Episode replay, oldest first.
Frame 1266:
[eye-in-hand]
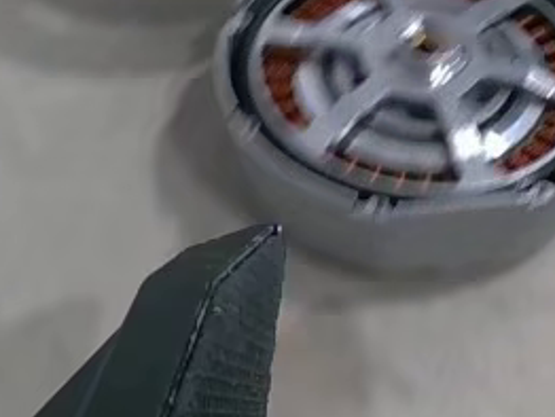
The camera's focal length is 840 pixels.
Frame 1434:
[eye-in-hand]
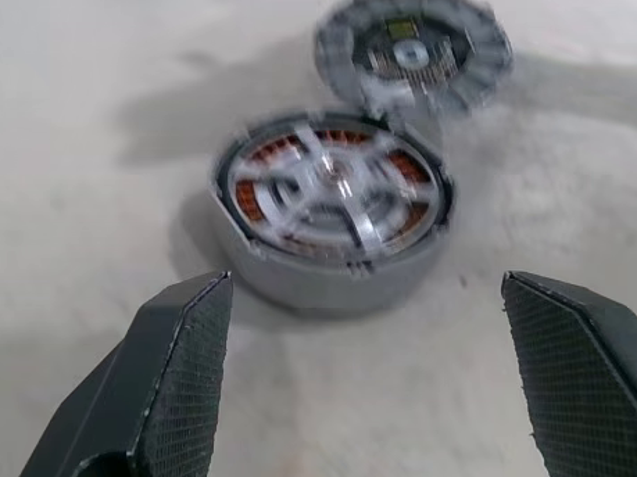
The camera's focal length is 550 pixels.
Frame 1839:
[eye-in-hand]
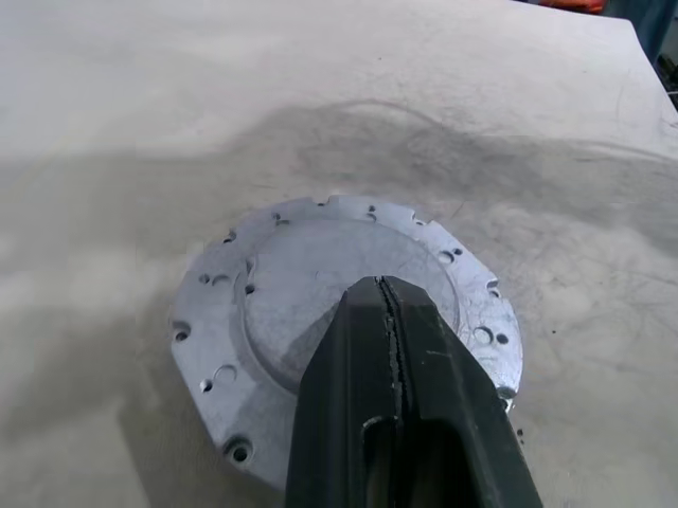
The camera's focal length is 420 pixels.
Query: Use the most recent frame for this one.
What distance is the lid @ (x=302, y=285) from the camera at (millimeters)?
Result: approximately 107 mm
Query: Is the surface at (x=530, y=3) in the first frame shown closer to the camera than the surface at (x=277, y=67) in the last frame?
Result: yes
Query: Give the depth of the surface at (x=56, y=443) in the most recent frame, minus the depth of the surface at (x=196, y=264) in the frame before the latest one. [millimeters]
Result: -94 mm
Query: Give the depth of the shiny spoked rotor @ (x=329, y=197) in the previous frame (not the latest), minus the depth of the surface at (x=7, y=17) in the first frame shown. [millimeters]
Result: -40 mm
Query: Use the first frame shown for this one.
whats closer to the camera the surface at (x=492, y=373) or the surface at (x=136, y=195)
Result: the surface at (x=492, y=373)
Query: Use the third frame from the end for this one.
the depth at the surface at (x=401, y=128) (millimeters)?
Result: approximately 176 mm
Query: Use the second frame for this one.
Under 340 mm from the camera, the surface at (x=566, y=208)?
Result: yes
